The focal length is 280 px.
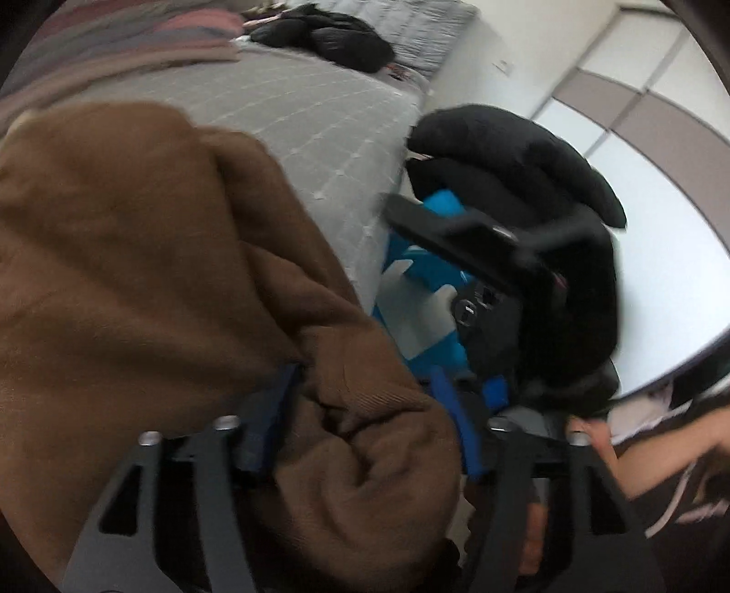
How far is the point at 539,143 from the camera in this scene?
0.912ft

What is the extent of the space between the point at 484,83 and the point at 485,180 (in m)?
1.554

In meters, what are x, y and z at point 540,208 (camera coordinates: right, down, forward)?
(0.258, -0.133, 0.333)

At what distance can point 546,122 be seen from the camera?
3.721 feet

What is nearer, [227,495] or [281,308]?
[227,495]

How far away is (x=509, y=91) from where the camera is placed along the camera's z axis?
1.219 metres

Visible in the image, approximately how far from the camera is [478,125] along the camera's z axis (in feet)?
1.094

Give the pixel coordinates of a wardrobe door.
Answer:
(661, 251)

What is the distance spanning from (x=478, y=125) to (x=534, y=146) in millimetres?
93

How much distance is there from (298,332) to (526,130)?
1.266 ft

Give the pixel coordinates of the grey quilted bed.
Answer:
(297, 114)

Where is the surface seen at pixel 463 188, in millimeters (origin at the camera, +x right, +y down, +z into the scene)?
(155, -172, 393)

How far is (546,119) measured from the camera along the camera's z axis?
1.146m

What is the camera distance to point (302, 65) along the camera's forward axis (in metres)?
0.603

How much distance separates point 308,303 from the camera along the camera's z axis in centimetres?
12.1

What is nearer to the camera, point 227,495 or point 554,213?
point 227,495

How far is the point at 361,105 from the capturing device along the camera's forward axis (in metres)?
0.547

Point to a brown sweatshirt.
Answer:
(136, 255)

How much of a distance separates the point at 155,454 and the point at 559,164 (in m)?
0.466

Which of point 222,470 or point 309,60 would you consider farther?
point 309,60
